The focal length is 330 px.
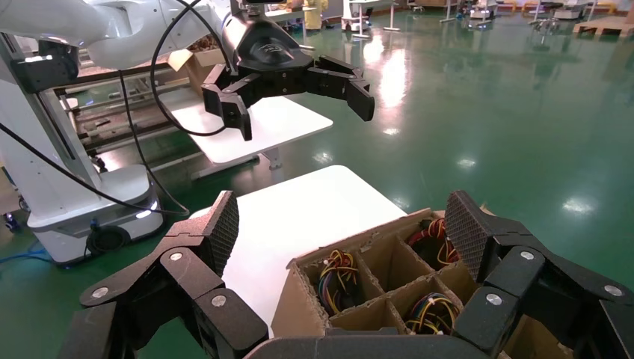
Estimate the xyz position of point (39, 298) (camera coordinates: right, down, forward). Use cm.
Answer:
(-134.0, 55.0, 154.4)

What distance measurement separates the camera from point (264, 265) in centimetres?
80.3

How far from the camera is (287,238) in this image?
0.879 meters

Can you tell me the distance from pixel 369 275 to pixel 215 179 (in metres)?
2.103

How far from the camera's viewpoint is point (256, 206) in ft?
3.309

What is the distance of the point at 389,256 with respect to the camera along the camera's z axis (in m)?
0.545

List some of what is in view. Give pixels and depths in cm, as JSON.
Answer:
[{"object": "white platform", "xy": [300, 216], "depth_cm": 95.4}]

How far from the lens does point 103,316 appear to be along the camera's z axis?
79 mm

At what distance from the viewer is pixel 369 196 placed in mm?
1027

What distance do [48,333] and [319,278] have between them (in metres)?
1.576

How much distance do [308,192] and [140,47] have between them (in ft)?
2.096

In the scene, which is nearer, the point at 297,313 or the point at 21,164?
the point at 297,313

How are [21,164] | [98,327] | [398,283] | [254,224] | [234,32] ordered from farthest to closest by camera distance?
[21,164] → [254,224] → [398,283] → [234,32] → [98,327]

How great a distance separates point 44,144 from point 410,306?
1640mm

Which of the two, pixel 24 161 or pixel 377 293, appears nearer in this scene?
pixel 377 293

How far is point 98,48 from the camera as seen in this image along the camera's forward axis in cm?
51.0

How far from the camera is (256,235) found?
2.945 ft

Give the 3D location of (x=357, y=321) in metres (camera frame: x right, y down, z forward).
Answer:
(0.051, 0.183, 0.431)
